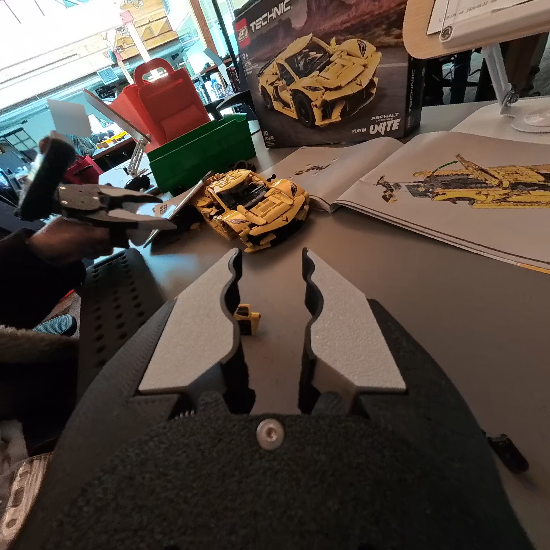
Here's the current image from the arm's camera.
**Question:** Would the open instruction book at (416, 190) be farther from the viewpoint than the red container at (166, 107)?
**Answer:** No

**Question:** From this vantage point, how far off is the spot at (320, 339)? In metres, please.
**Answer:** ~0.076 metres

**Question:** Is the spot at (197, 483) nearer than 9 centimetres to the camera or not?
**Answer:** Yes

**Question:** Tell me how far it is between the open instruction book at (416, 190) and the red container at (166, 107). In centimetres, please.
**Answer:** ~109.8 centimetres

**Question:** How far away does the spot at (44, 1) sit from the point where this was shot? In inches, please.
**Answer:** ~150.6 inches

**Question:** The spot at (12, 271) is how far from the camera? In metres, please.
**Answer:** ~0.307 metres

